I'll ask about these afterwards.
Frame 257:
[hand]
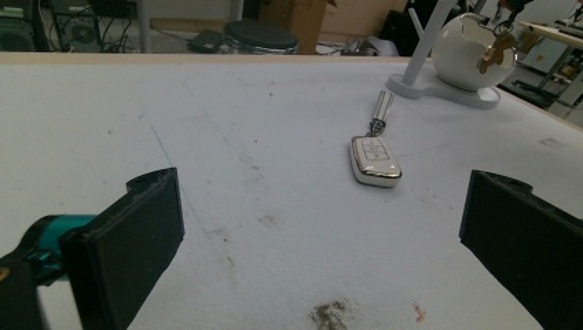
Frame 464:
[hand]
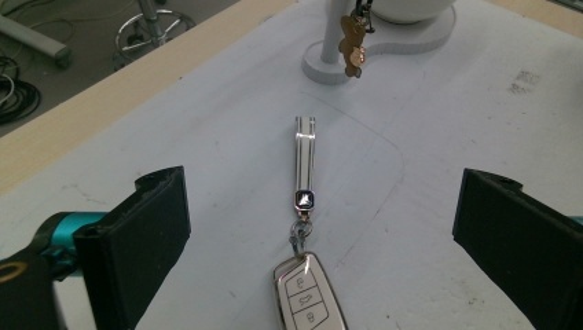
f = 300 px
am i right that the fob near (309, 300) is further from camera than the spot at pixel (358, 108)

Nope

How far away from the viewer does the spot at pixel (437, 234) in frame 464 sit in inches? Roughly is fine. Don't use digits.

Nine inches

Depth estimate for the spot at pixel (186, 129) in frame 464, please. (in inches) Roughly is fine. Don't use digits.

Eleven inches

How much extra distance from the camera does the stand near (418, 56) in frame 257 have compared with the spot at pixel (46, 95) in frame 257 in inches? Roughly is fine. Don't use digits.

Seven inches

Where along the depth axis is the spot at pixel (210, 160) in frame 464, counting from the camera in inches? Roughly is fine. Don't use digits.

Ten inches

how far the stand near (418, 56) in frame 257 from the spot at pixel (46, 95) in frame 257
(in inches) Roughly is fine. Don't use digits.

Eighteen inches

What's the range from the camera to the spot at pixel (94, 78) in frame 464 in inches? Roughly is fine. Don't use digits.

Forty-six inches

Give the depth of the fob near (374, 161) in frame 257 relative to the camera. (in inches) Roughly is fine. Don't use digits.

Ten inches

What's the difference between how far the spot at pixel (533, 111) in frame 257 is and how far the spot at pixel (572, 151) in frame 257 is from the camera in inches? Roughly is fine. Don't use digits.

Five inches

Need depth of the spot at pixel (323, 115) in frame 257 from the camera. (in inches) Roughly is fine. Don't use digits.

Fourteen inches

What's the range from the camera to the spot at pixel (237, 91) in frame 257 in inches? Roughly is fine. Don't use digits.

Fourteen inches

